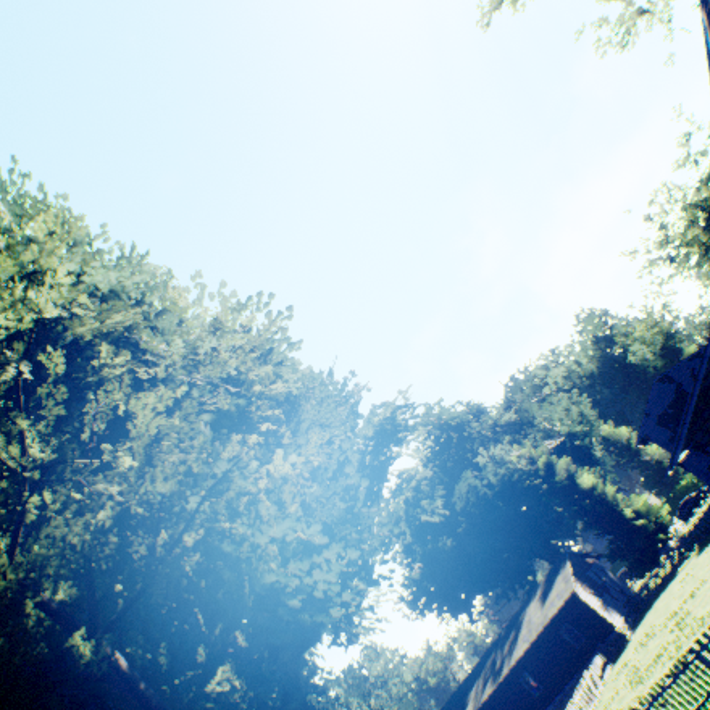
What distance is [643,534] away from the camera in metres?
39.7

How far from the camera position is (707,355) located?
19.0 m

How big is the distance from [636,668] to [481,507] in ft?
83.8

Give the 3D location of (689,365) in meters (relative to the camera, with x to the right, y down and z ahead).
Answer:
(30.96, 1.22, 48.02)

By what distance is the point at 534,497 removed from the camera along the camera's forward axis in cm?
5037

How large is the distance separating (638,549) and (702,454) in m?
9.37

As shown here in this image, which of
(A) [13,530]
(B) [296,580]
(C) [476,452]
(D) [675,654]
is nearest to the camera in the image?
(A) [13,530]

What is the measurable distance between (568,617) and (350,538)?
22766 millimetres

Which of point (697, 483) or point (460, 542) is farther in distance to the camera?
point (697, 483)

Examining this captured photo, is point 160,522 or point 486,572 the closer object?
point 160,522

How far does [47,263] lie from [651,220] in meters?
57.1

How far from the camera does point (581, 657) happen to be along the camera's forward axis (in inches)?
1348

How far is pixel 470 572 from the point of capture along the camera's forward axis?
49.4 metres

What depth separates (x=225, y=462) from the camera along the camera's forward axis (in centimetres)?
1450

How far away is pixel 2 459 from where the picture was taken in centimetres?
1092

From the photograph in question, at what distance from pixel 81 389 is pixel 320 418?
1572cm

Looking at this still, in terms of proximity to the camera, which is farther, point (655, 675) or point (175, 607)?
point (655, 675)

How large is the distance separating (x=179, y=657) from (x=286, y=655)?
13.3 metres

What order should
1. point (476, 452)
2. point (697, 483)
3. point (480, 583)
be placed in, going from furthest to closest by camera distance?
point (697, 483)
point (476, 452)
point (480, 583)

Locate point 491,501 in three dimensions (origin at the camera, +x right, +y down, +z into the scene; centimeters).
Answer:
(1376, 1491, 5089)

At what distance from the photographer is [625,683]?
2497 centimetres

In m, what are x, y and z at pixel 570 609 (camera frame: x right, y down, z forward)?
(15.30, 18.13, 35.10)

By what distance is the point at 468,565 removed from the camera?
167 feet
